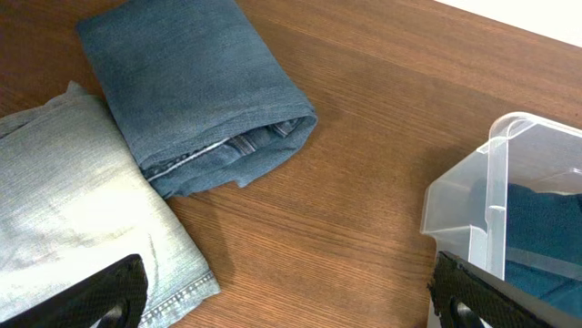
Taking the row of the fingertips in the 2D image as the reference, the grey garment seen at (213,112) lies above it.
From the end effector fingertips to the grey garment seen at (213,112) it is 0.230 m.
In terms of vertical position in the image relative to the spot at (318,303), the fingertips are further up.
